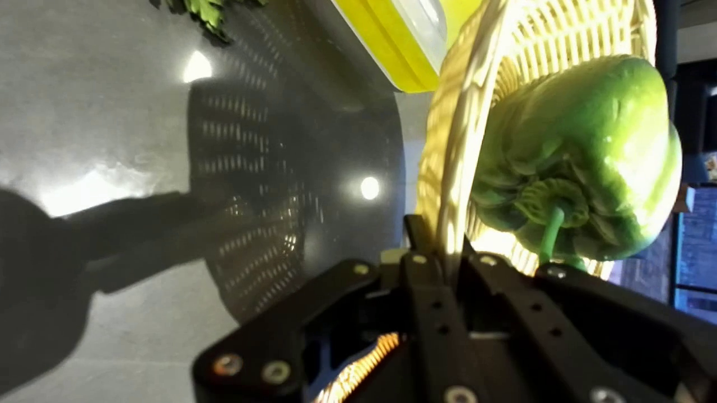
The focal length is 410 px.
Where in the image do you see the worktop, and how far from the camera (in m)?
(129, 112), 0.204 m

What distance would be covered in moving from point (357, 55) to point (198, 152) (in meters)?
0.146

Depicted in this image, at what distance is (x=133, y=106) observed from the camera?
0.675 ft

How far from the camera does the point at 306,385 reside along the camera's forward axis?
0.090 meters

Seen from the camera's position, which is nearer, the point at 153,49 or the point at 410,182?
the point at 153,49

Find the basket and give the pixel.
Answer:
[448,134]

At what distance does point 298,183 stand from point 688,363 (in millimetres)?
222

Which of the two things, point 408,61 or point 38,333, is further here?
point 408,61

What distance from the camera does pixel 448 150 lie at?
0.439 ft

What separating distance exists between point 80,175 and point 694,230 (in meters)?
5.470

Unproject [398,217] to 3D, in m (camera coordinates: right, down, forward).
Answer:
(0.033, 0.012, 0.348)

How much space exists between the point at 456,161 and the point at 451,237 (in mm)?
24

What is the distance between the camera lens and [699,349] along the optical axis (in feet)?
0.299

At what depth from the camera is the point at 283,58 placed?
26.4 centimetres

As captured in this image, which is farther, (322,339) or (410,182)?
(410,182)

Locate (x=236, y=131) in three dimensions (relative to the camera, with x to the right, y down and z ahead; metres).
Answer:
(-0.073, -0.042, 0.243)

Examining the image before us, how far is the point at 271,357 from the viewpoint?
0.086 m

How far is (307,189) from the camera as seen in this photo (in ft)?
0.923

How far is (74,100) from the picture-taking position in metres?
0.189
